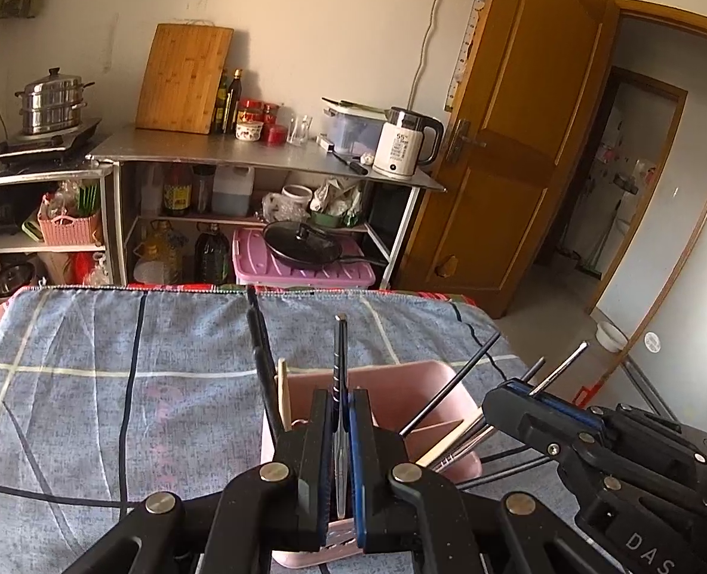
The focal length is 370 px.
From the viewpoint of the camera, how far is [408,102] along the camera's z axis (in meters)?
1.507

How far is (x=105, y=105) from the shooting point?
1.088 m

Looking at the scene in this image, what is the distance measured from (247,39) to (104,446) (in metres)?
1.444

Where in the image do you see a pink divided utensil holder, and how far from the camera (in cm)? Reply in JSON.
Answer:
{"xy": [407, 395], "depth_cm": 28.3}

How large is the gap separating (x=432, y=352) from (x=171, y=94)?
1303 mm

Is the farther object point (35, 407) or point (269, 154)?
point (269, 154)

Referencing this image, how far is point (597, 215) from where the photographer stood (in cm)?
309.7

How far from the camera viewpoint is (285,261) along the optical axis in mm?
1289

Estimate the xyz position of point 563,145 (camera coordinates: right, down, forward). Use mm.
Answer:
(1000, -685, 1452)

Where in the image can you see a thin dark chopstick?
(341,347)

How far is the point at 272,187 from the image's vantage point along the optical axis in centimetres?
153.3

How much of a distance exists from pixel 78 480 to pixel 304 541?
30.5cm

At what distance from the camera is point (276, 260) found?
4.421 ft

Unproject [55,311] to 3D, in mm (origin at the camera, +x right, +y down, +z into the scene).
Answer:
(-393, 27, 368)

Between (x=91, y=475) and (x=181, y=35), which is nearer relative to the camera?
(x=91, y=475)

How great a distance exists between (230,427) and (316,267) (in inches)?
39.90

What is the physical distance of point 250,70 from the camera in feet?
4.046

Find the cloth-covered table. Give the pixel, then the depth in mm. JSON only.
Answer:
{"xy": [79, 395], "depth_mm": 294}

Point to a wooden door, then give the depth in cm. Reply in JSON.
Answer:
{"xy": [515, 114], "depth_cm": 129.0}

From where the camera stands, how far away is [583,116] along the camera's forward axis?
1379 millimetres

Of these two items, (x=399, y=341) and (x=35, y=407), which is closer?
(x=35, y=407)
